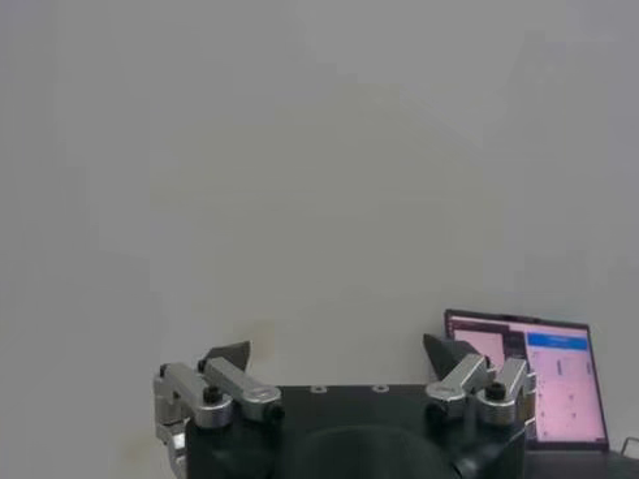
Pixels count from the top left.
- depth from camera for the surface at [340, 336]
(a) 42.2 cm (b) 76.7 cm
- (b) 76.7 cm
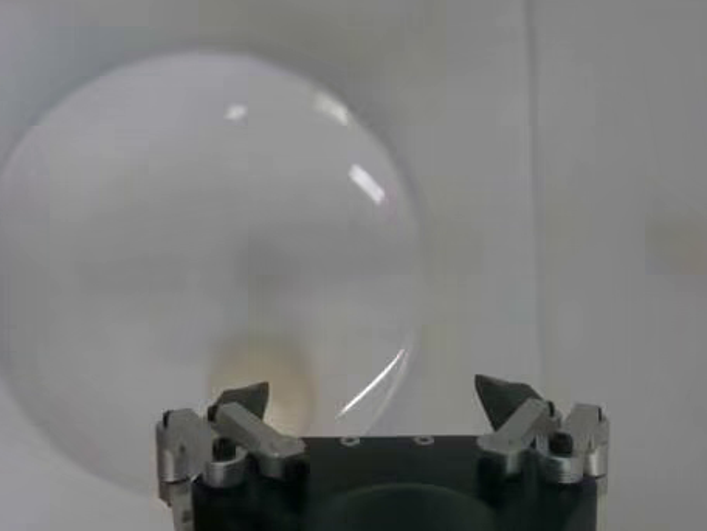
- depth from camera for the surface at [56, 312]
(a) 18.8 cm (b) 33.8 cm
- (b) 33.8 cm
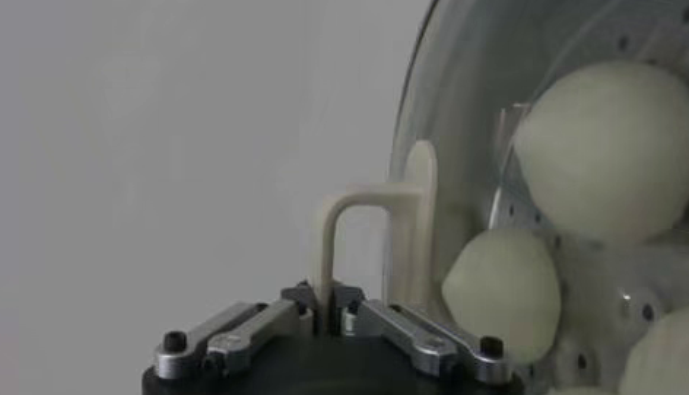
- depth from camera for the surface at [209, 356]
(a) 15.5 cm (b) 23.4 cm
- (a) 15.5 cm
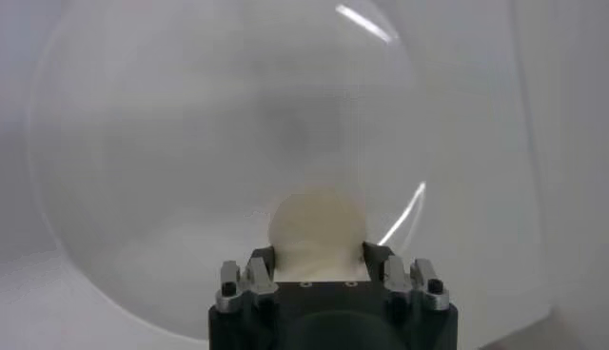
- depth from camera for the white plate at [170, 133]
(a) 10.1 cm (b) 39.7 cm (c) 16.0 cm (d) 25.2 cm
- (d) 25.2 cm
